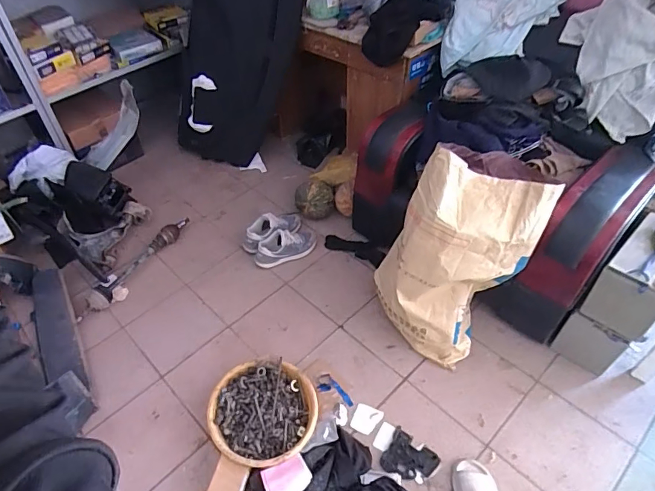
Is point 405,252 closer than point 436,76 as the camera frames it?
Yes

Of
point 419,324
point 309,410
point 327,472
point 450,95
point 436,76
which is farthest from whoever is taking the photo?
point 436,76

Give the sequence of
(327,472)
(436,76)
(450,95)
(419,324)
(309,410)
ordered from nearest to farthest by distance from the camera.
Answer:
(327,472)
(309,410)
(419,324)
(450,95)
(436,76)

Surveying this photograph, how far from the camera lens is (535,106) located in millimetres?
1587

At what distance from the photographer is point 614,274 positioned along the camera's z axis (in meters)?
1.324

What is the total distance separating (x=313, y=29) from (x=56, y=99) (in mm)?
1178

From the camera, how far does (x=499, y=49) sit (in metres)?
1.691

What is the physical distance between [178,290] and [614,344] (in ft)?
4.944

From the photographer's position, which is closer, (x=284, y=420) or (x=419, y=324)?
(x=284, y=420)

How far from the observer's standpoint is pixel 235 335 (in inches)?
64.49

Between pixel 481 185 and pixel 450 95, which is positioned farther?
pixel 450 95

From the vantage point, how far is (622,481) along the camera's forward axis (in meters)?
1.330

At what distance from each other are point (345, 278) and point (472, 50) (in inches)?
38.25

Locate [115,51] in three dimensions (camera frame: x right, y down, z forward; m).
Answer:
(-0.984, -0.897, 1.988)

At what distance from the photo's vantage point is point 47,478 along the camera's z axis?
0.759 ft

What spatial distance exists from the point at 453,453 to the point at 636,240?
32.23 inches

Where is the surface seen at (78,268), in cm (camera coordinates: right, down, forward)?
(-103.8, 9.6, 176.8)

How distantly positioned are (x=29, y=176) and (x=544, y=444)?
2.203 meters

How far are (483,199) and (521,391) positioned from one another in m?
0.655

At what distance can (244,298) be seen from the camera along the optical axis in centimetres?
173.8

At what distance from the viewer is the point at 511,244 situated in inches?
52.13

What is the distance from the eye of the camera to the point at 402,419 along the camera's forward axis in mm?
1439

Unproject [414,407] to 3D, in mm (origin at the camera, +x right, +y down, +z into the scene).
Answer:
(273, 523, 1467)
